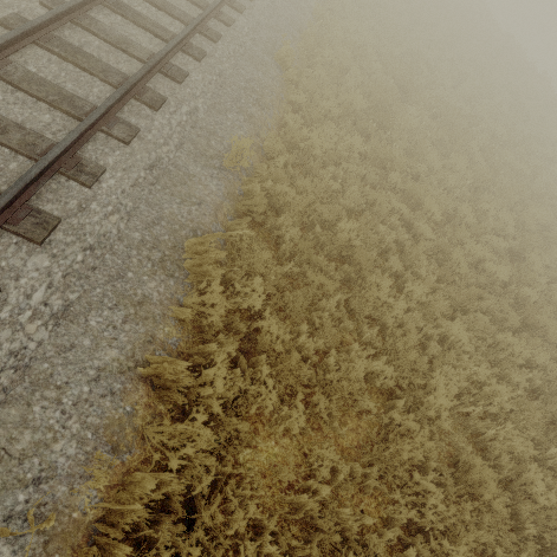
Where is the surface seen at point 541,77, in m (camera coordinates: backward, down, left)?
(-25.69, -12.03, -15.84)

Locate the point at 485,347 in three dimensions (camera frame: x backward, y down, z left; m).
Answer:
(-7.47, 1.36, -3.93)

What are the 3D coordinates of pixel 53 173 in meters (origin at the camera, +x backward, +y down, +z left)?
(-4.45, -1.23, 2.68)

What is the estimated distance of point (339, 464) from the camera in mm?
4539

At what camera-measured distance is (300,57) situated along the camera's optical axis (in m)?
10.9

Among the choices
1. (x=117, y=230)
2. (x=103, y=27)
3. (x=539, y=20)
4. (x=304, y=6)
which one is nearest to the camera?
(x=117, y=230)

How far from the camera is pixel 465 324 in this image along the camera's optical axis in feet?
23.5

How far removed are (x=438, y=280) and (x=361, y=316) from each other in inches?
101

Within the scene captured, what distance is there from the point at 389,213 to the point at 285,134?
296cm

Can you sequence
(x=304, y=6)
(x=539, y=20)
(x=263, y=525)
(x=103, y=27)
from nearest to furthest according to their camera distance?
(x=263, y=525), (x=103, y=27), (x=304, y=6), (x=539, y=20)

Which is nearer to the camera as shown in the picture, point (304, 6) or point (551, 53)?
point (304, 6)

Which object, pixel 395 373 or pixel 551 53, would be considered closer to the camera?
pixel 395 373

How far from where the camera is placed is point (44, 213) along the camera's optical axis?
4091mm

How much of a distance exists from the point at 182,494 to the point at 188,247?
296cm

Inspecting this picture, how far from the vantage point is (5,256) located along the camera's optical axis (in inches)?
144

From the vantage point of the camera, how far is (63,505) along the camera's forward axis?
9.35ft

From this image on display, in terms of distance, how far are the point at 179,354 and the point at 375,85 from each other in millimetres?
10486

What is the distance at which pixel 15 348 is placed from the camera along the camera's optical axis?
10.7ft

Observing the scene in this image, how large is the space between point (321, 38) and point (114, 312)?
11.2 m

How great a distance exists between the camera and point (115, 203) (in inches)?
187

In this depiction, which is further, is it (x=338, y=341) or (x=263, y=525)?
(x=338, y=341)

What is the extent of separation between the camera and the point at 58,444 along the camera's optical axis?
3.06 meters
